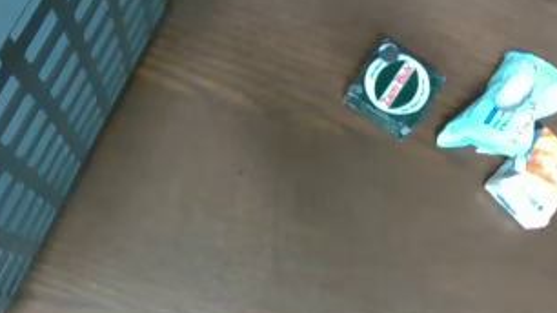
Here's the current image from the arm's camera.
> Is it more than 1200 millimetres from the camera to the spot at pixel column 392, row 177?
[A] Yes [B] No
B
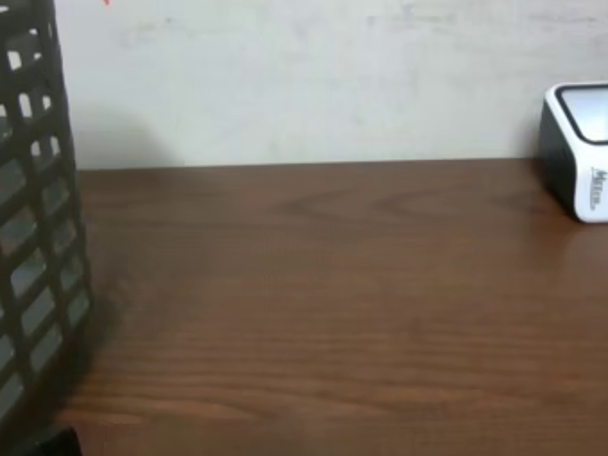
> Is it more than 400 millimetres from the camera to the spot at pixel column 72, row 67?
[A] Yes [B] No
A
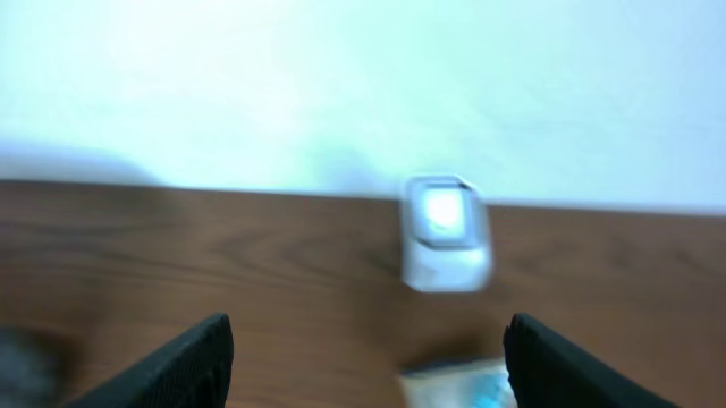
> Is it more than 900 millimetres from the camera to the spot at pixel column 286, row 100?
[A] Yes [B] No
B
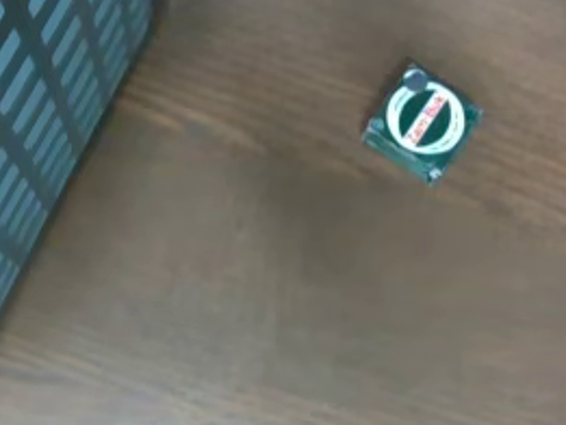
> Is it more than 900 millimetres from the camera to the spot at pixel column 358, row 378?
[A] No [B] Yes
A
